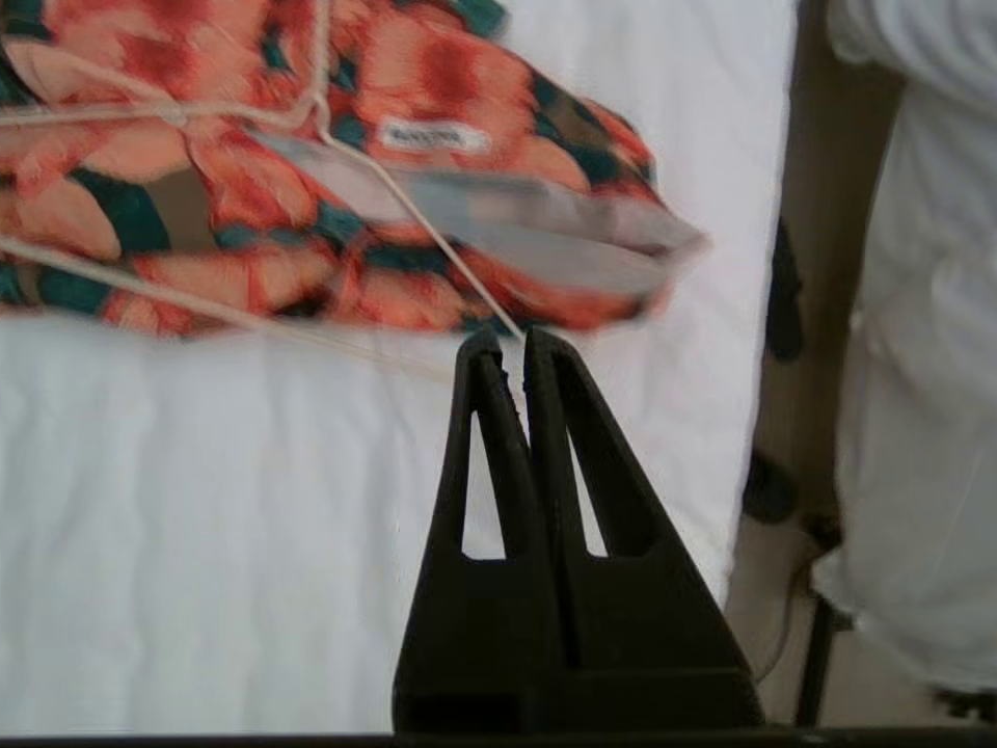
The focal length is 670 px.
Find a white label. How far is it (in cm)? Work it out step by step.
Location: (408, 136)
Opposite edges: (379, 133), (489, 139)
Apparent size = √((489 - 379)² + (139 - 133)²) = 110 px
True size ≈ 5.9 cm
Distance from the camera = focal length × true size / apparent size = 670 × 5.9 / 110 = 35.9 cm
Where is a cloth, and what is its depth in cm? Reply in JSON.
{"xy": [214, 204], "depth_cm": 31.7}
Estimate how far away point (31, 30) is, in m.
0.30
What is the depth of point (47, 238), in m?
0.30
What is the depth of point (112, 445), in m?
0.35
